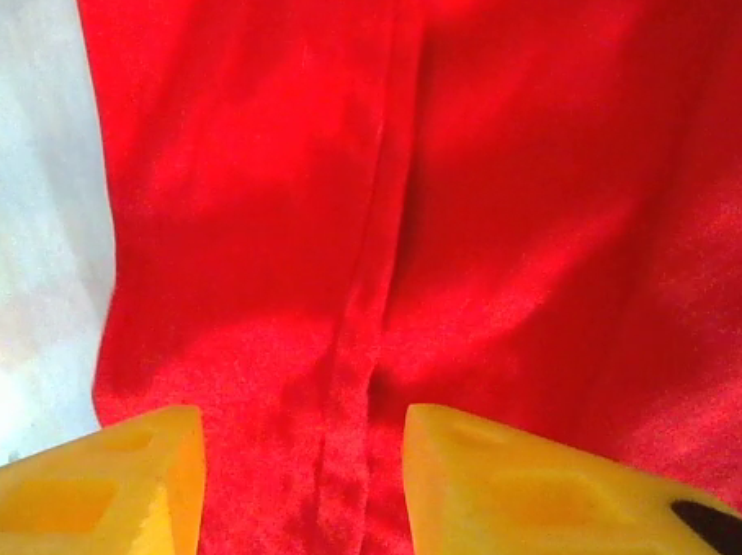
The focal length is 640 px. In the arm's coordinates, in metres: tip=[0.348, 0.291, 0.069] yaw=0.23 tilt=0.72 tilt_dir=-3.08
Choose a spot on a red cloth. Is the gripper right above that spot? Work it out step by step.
Red cloth: pixel (479, 97)
Where the gripper would land: (461, 308)
Offset right in the picture: about 0.001 m
Offset up in the picture: about 0.043 m
Picture right, in the arm's axes = (cos(yaw), sin(yaw)) = (cos(0.23), sin(0.23)) = (0.974, 0.228)
Picture up, in the arm's axes = (-sin(yaw), cos(yaw)) = (-0.228, 0.974)
Move = offset right * picture right + offset up * picture up = 0.001 * (0.974, 0.228) + 0.043 * (-0.228, 0.974) = (-0.009, 0.042) m
New position = tip + move = (0.348, 0.291) + (-0.009, 0.042) = (0.339, 0.333) m
Distance to move = sqrt((-0.009)^2 + 0.042^2) = 0.043 m
Lined up (within 0.02 m)? 0.043 >= 0.02, so no
